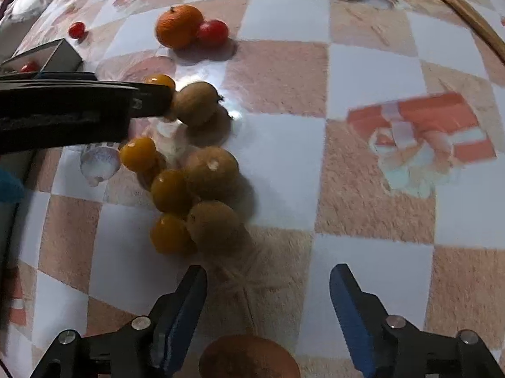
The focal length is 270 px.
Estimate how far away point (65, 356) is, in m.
0.052
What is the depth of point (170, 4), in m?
0.188
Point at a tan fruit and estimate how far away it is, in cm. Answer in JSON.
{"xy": [212, 171], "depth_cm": 11.7}
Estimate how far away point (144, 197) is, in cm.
14.5
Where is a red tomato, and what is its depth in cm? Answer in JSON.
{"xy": [212, 34], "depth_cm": 14.9}
